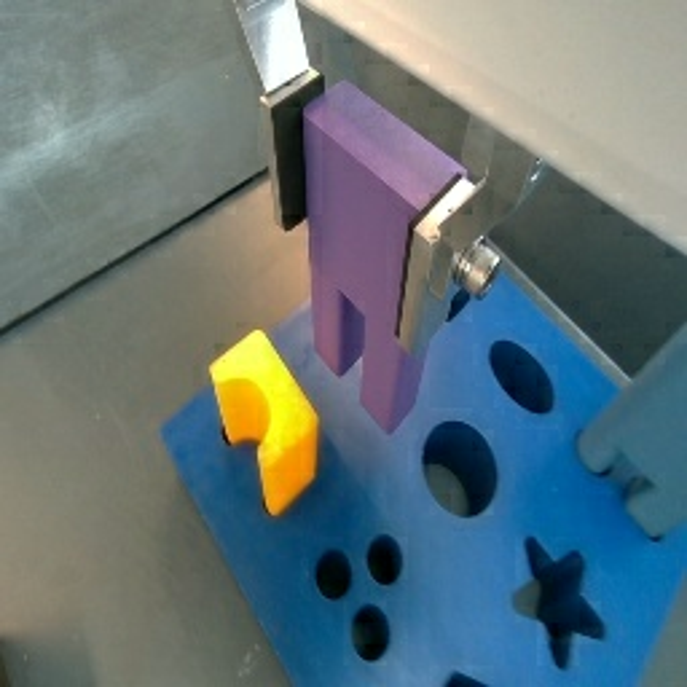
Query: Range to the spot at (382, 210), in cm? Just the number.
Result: 12.1
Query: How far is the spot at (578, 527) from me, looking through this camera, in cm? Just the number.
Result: 22.4
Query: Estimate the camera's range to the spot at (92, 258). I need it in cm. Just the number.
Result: 32.7
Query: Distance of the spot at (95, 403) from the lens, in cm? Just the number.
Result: 28.8
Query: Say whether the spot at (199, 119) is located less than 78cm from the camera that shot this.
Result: yes
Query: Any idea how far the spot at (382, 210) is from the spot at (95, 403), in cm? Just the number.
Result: 25.3
